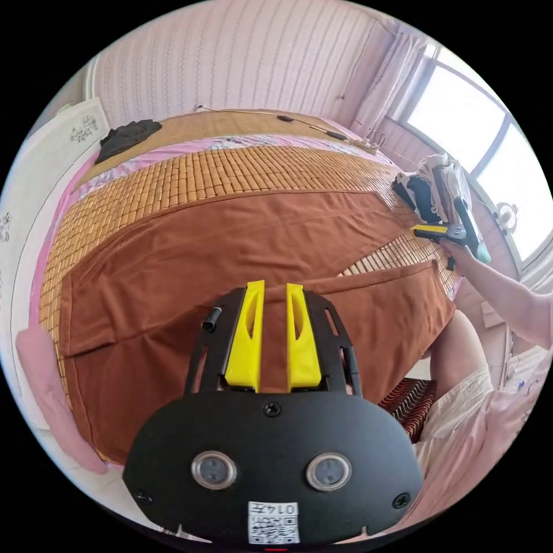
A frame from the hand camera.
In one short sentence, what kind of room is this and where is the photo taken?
It is a bedroom, with the camera held over a bed by a bright window.
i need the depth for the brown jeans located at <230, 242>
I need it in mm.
338 mm, roughly.
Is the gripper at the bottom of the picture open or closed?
Partly open, holding nothing
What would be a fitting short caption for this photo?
Brown trousers laid out before a gripper
